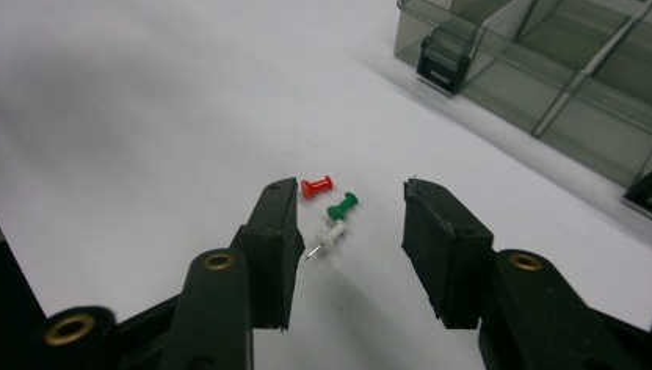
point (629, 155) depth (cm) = 14.9
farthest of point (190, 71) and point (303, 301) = point (190, 71)
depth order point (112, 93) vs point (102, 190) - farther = point (112, 93)
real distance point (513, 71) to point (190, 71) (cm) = 17.8
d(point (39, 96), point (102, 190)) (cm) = 8.6
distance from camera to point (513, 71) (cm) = 16.3
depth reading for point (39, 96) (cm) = 19.1
